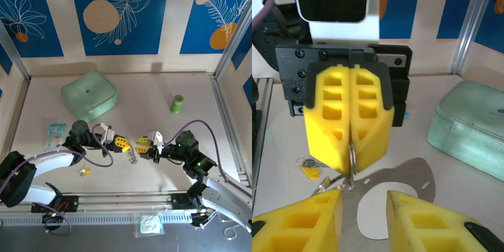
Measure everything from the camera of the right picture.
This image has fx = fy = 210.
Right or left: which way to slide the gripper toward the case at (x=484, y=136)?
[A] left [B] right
B
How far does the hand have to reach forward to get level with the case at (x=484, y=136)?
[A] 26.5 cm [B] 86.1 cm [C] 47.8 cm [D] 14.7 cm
A
